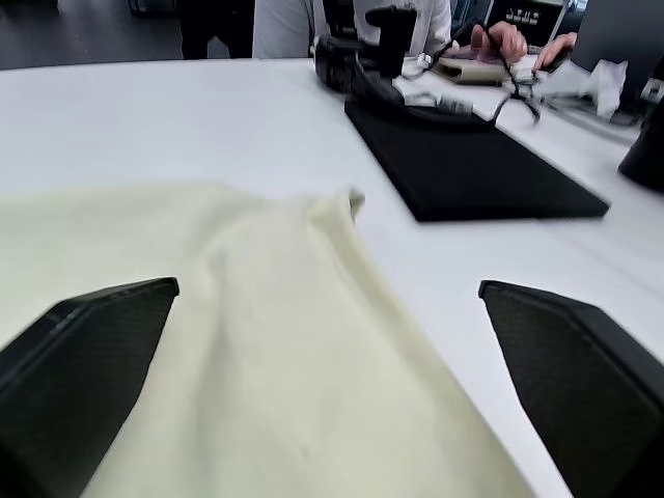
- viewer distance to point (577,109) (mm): 555
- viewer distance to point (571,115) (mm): 519
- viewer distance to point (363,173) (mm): 270
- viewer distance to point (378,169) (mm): 281
